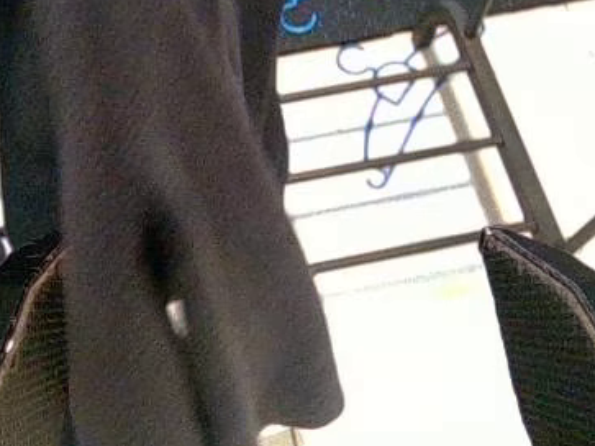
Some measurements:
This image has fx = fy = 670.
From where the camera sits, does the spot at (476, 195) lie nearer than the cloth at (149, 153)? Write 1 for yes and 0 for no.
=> 0
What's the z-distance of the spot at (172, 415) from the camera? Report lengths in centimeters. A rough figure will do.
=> 10
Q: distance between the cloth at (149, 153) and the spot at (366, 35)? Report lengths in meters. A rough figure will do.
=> 0.94
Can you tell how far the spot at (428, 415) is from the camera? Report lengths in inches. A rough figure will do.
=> 31
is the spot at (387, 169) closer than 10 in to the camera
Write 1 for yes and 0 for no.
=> 0
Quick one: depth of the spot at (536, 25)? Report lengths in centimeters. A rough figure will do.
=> 105
